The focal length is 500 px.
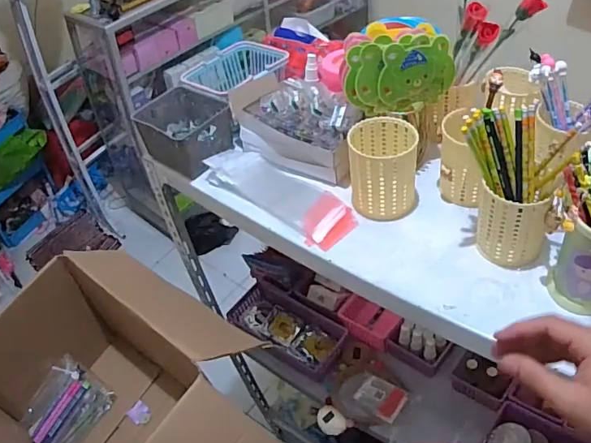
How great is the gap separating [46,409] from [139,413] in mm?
191

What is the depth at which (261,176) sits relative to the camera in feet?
2.29

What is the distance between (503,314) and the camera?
488 millimetres

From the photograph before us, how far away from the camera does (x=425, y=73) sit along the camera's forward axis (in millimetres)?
595

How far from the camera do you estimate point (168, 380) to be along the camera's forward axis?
3.042ft

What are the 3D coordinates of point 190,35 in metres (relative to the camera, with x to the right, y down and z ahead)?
(-0.425, -0.677, 1.770)

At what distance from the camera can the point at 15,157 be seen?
6.753ft

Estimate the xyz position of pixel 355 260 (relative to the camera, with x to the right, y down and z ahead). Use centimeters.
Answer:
(6.9, 4.5, 58.5)

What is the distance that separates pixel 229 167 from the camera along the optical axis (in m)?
0.71

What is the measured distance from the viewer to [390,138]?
24.29 inches

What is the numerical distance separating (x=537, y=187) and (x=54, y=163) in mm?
2570

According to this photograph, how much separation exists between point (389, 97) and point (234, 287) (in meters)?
1.46

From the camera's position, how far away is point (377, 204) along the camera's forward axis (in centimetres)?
61.2

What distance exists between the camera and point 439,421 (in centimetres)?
84.0

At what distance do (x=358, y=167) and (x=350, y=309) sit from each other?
1.604ft

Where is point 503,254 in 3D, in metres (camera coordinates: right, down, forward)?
(0.234, 0.040, 0.534)
